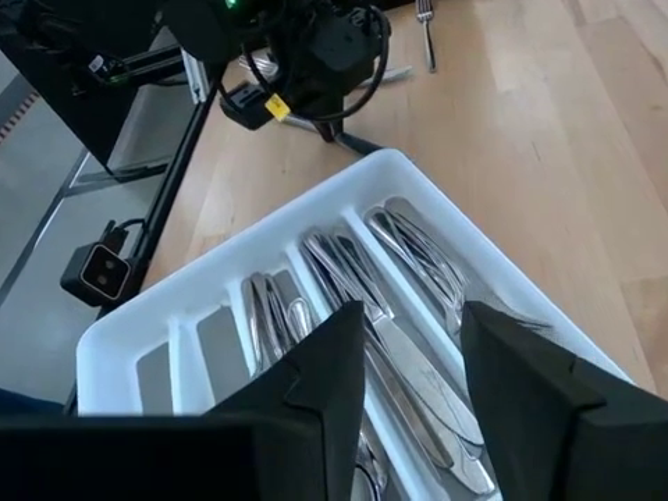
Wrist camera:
The estimated depth of the spot at pixel column 88, row 363 from the camera is 0.4 meters.
By my estimate, the spot at pixel column 135, row 205 is 2.2 meters from the camera.
The spot at pixel column 102, row 223 is at a depth of 2.2 meters.
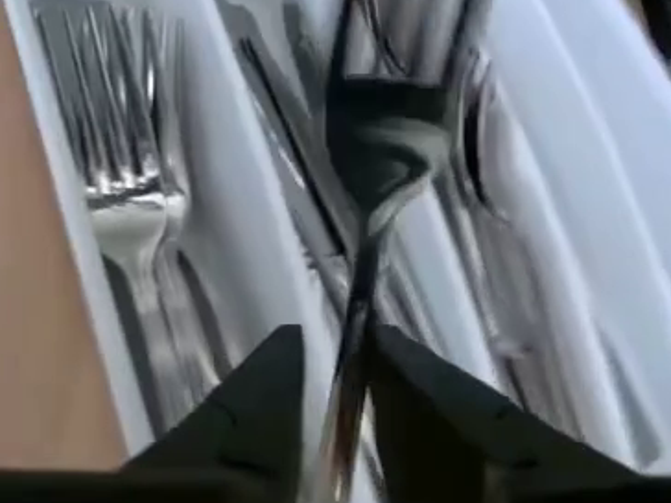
The estimated depth of the spot at pixel column 255, row 170 from the camera is 0.2 meters.
By my estimate, the spot at pixel column 54, row 26 is 0.2 meters from the camera.
The spot at pixel column 360, row 35 is at a depth of 0.2 meters.
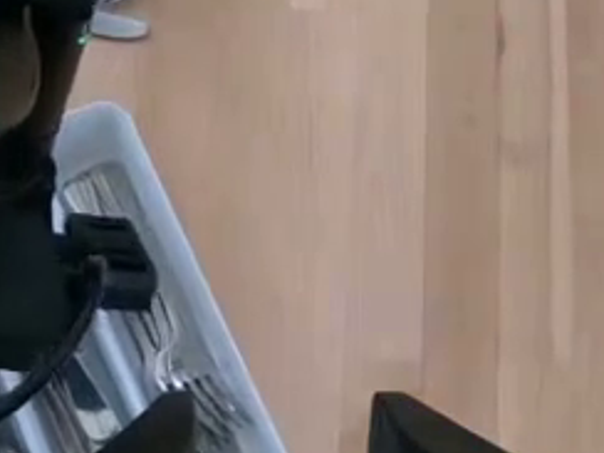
The estimated depth of the spot at pixel column 491, row 345 from the camera is 0.5 meters.
By my estimate, the spot at pixel column 412, row 201 is 0.5 meters from the camera.
The spot at pixel column 600, row 266 is at a depth of 0.5 meters.
